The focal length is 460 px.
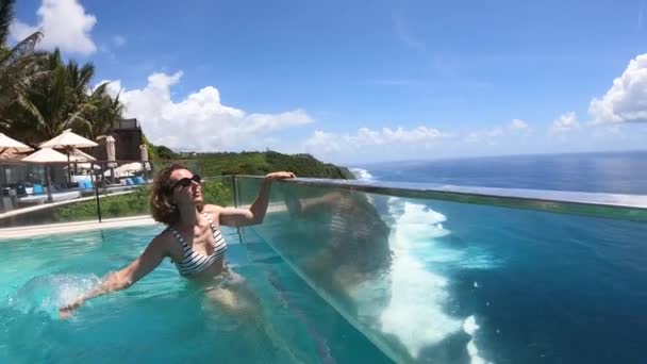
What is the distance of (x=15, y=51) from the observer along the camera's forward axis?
69.8ft

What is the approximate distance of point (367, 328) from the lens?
3.29 metres

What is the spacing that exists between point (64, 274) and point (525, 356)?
216 inches

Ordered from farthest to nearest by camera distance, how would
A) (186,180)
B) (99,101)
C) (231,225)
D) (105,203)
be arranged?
(99,101) > (105,203) > (231,225) > (186,180)

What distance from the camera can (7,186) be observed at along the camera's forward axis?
474 inches

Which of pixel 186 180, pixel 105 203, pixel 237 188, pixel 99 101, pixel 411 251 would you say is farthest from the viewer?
pixel 99 101

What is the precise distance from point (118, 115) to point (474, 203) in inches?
1749

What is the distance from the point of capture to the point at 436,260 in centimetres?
256

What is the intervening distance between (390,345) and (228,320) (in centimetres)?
121

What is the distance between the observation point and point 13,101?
23.6 metres

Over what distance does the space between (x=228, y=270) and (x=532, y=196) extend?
110 inches

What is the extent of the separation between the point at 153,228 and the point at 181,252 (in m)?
7.06

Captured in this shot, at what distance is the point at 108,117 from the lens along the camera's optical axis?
37406 mm

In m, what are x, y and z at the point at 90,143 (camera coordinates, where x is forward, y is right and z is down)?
(19.42, -9.86, -1.65)

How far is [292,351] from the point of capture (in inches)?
123

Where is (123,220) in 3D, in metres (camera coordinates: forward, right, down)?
(11.48, -5.00, 0.97)

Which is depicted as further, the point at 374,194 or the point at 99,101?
the point at 99,101

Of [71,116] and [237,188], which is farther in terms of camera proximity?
[71,116]

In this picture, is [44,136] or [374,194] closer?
[374,194]

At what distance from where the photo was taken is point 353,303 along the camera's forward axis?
138 inches

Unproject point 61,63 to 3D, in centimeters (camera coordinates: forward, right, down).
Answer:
(3162, -1812, -819)

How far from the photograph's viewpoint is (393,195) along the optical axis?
2.83 m

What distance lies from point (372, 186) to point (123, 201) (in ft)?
34.4
